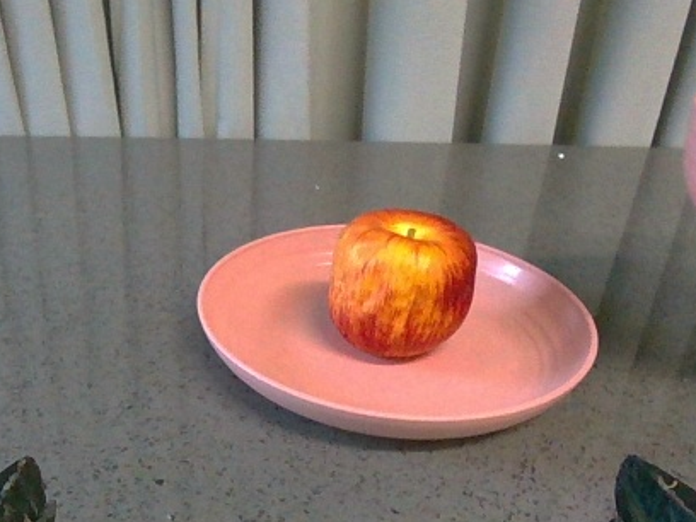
- Report the depth value at the plate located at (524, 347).
- roughly 34.3 centimetres
- Estimate how much forward motion is left before the fingertips come level with the apple.
- roughly 19.1 centimetres
